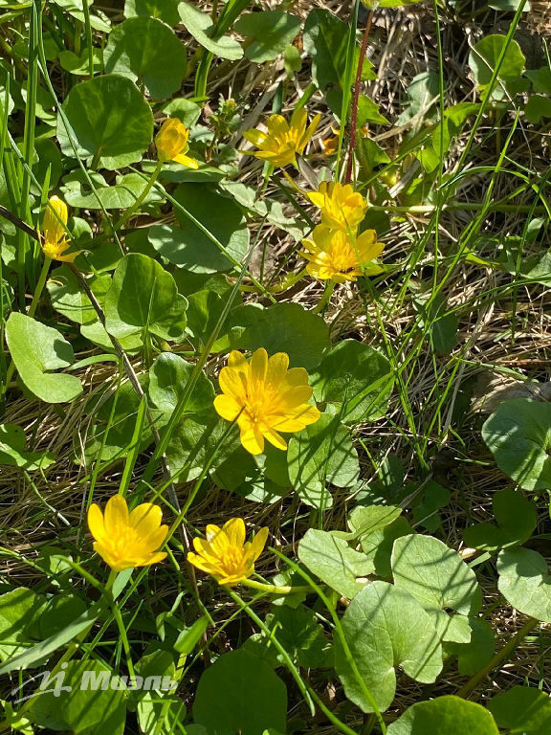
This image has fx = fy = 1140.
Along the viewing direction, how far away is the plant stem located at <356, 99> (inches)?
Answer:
About 16.3in
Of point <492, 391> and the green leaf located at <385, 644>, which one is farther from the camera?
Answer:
Point <492, 391>
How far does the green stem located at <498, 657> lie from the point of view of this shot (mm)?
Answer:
About 348mm
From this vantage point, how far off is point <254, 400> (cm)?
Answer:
About 33.9cm
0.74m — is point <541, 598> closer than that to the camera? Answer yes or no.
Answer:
Yes
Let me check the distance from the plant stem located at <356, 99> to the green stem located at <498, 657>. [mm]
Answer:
About 202mm
